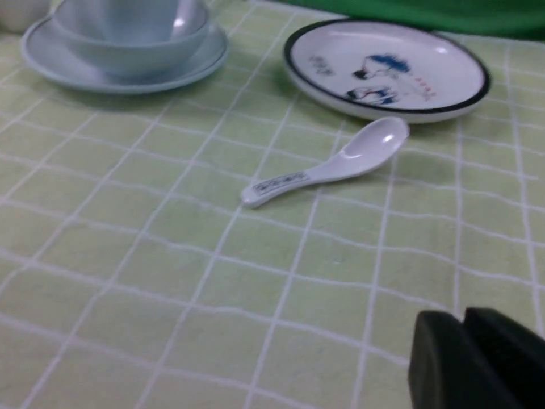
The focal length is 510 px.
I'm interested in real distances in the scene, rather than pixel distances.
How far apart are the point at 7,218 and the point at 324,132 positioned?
9.77 inches

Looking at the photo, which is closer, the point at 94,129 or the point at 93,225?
the point at 93,225

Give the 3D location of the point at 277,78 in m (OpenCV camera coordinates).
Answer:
(0.005, -0.122, 0.499)

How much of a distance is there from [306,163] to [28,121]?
0.731 ft

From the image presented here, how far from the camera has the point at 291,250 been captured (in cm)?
32.7

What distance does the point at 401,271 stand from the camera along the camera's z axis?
1.056 ft

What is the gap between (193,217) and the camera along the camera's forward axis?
0.34 m

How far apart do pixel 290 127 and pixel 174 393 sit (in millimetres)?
253

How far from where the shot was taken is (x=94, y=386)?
9.65 inches

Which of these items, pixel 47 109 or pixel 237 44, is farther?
pixel 237 44

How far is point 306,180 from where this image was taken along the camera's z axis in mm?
369

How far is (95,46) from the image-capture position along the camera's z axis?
1.317ft

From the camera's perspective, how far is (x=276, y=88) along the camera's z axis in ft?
1.59

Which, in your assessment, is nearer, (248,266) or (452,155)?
(248,266)

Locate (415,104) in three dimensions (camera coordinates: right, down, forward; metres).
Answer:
(0.128, -0.090, 0.467)

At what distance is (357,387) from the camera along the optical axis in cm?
25.9

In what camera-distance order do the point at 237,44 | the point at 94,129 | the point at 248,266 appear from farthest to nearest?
1. the point at 237,44
2. the point at 94,129
3. the point at 248,266

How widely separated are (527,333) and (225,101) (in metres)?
0.38

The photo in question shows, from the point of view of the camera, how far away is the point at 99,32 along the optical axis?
1.507 feet

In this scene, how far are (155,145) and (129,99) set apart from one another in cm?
7.5

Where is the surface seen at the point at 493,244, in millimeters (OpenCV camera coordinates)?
(149, 27, 351)

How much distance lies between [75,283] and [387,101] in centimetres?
31.1

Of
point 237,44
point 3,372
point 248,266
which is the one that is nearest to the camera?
point 3,372
